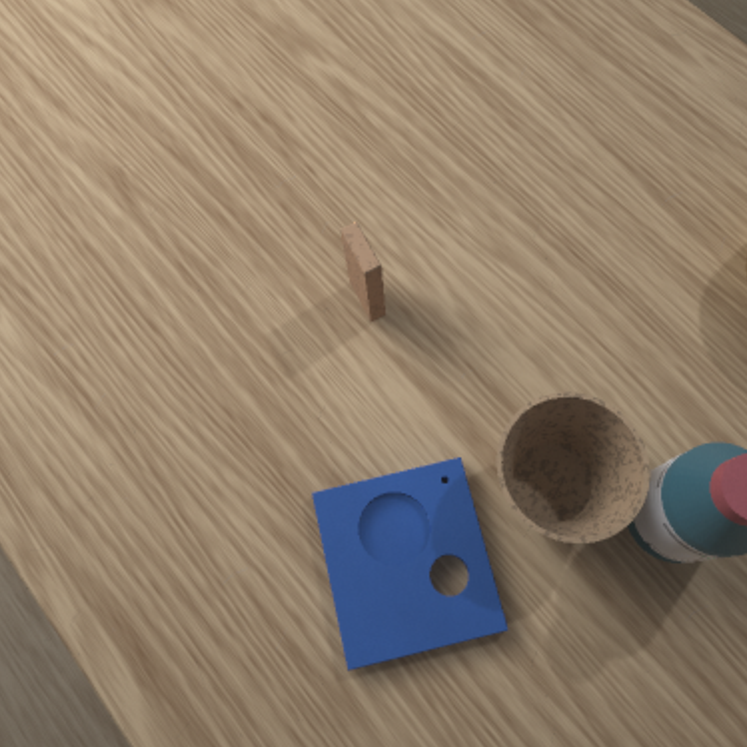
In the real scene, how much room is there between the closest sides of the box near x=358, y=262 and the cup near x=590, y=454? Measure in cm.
10 centimeters
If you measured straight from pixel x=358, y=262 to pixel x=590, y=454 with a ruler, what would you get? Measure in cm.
17 centimeters
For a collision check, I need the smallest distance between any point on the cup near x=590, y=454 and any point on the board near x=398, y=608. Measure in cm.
2 centimeters
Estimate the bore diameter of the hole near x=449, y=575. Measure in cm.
2 centimeters
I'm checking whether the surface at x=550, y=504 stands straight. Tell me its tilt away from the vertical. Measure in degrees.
90 degrees
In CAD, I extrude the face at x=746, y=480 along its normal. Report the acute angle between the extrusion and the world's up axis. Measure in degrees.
0 degrees
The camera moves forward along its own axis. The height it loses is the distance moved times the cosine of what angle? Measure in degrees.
17 degrees
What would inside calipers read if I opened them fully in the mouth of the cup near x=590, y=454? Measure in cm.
7 centimeters
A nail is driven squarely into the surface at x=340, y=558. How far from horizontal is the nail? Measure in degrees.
90 degrees
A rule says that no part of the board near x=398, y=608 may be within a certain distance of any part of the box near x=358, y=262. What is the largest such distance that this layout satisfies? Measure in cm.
10 centimeters
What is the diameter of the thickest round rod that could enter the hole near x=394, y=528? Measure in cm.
4 centimeters
